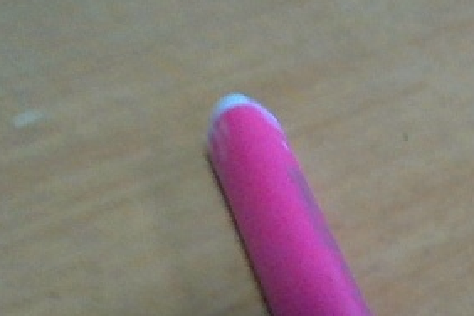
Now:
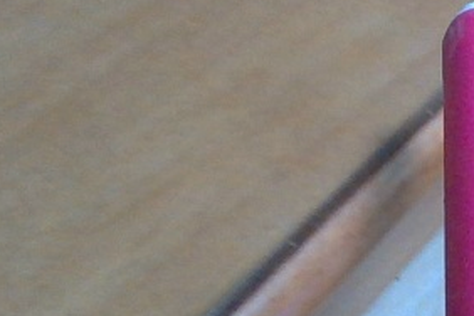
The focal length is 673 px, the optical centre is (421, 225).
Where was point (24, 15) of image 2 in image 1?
[303, 134]
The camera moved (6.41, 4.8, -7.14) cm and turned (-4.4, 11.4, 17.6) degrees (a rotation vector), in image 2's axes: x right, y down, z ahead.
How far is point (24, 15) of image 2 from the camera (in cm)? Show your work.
Match in image 1: (303, 134)
Lens distortion: too large to triangulate
Depth ≈ 20.8 cm
